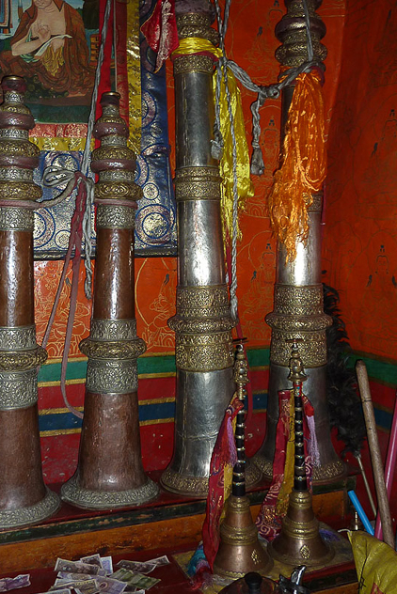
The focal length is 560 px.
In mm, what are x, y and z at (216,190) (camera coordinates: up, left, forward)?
(530, -90, 2749)

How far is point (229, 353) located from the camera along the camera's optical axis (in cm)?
276

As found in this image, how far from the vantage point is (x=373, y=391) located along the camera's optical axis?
10.2ft

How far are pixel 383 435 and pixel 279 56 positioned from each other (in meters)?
2.07

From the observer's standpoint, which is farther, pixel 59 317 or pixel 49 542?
pixel 59 317

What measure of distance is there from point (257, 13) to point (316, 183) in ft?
3.82

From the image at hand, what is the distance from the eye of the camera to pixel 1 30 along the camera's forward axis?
2.69 metres

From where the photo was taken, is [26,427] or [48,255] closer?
[26,427]

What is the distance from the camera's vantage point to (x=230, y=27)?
3134 millimetres

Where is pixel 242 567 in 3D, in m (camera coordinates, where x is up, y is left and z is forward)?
(-1.05, -0.17, 2.21)

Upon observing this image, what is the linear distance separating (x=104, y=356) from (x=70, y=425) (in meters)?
0.65

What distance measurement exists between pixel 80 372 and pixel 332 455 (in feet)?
4.51

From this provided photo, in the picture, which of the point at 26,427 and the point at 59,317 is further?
the point at 59,317

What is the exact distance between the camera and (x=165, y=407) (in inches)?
122

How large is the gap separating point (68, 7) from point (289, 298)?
1878 mm

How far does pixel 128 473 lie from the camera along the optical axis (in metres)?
2.56

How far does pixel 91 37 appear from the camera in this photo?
112 inches

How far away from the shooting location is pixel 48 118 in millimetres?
2793

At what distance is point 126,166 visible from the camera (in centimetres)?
254

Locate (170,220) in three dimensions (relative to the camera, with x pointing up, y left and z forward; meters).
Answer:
(0.42, 0.15, 3.05)

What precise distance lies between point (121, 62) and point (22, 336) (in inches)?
60.9
